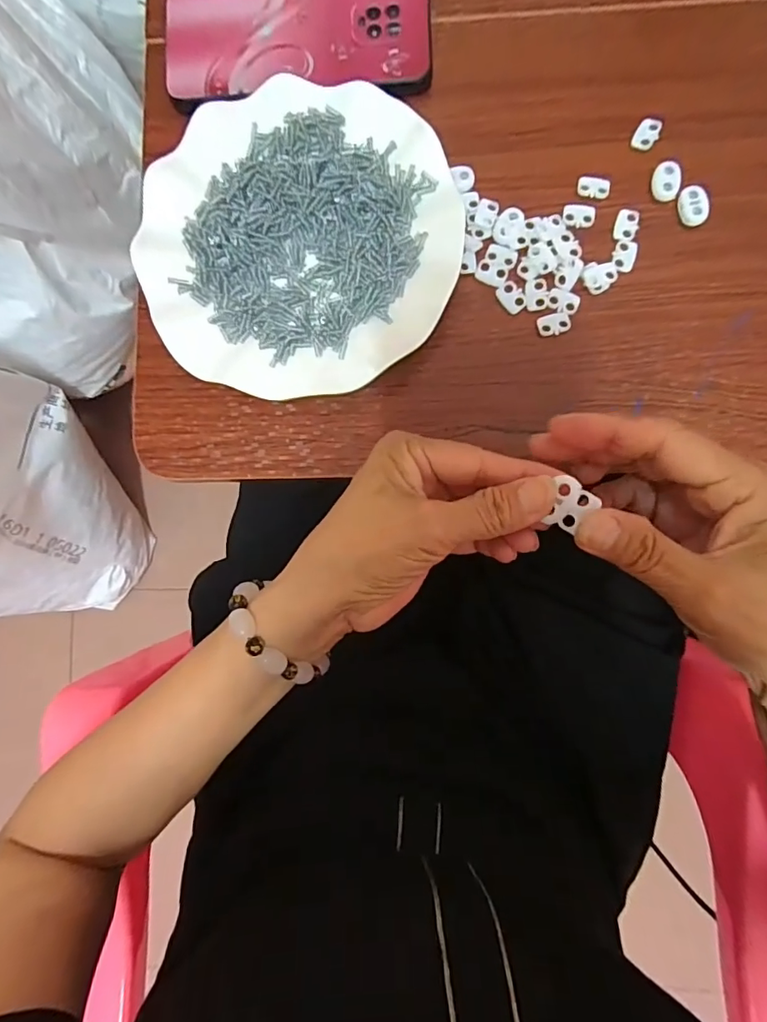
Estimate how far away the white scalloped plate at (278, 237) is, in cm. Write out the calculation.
Opposite edges: (131, 243), (464, 241)
True span ≈ 19.9 cm
Apparent span = √((464 - 131)² + (243 - 241)²) = 333 px
Focal length ≈ 500 px
Distance = focal length × true span / apparent span = 500 × 19.9 / 333 = 29.9 cm
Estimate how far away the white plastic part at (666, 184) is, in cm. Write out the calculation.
Opposite edges: (666, 161), (666, 203)
True span ≈ 2.5 cm
Apparent span = 203 - 161 = 42 px
Distance = focal length × true span / apparent span = 500 × 2.5 / 42 = 29.8 cm
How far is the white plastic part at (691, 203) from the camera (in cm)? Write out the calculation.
Opposite edges: (693, 184), (693, 228)
True span ≈ 2.6 cm
Apparent span = 228 - 184 = 44 px
Distance = focal length × true span / apparent span = 500 × 2.6 / 44 = 29.5 cm
